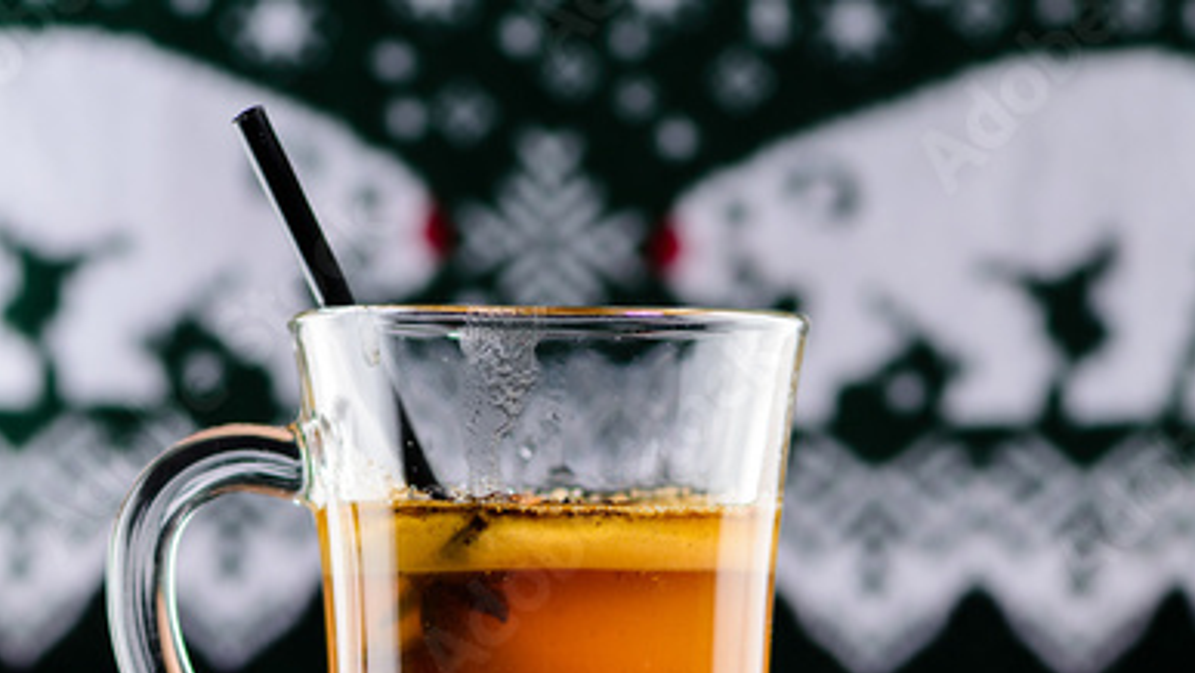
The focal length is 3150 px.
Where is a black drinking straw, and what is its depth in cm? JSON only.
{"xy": [319, 260], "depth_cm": 49.8}
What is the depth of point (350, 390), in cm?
47.9
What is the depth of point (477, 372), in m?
0.468
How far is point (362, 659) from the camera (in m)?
0.488
